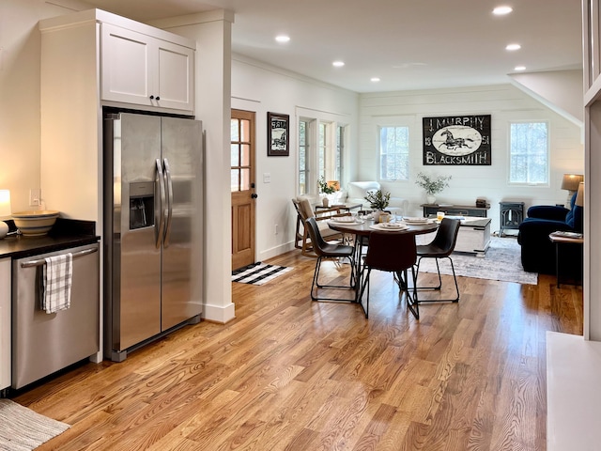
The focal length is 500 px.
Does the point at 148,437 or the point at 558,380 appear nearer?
the point at 558,380

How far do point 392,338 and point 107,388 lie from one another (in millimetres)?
2041

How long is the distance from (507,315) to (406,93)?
614 cm

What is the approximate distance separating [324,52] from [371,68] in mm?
1312

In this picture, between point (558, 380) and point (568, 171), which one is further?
point (568, 171)

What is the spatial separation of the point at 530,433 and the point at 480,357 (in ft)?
3.25

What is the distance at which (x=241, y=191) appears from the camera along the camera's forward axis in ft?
20.6

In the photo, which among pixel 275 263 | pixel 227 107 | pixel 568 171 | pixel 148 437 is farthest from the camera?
pixel 568 171

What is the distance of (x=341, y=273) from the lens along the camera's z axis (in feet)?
19.5

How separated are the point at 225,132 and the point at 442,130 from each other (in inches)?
248

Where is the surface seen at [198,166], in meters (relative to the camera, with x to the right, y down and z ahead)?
(-0.81, -0.47, 3.93)

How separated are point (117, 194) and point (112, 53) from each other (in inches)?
36.5

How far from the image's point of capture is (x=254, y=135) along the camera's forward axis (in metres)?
6.44

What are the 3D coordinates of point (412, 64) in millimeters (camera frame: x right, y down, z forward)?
(1525, -2188, 6727)

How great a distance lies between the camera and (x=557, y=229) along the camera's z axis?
5695 millimetres

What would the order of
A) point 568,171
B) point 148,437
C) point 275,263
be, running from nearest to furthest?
1. point 148,437
2. point 275,263
3. point 568,171

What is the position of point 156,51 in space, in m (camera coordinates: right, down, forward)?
(-1.05, -1.26, 3.59)

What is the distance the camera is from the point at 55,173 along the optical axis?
340cm

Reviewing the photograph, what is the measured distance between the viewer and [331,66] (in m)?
6.79

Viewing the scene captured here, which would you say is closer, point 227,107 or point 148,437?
point 148,437

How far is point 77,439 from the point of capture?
2402mm

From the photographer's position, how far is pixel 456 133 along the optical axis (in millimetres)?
9195

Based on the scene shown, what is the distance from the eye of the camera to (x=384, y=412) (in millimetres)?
2664
